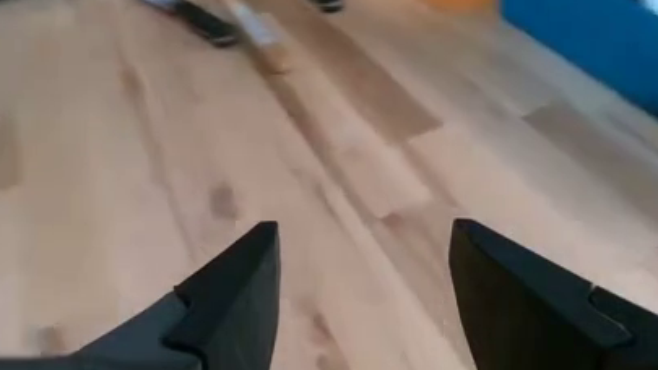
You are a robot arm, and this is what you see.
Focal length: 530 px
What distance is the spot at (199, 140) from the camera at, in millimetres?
Around 369 mm.
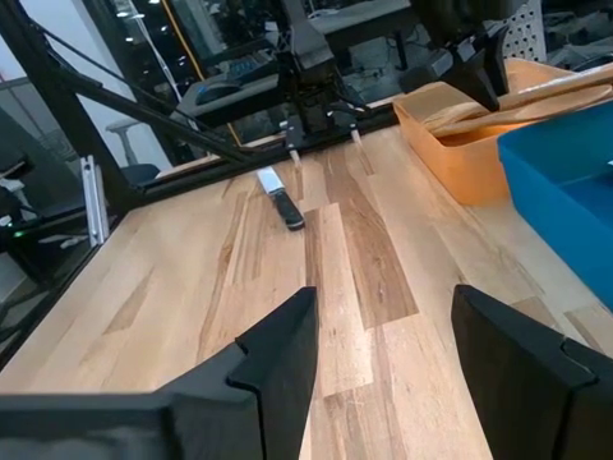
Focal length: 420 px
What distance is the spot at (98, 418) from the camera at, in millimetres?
Around 37 mm.
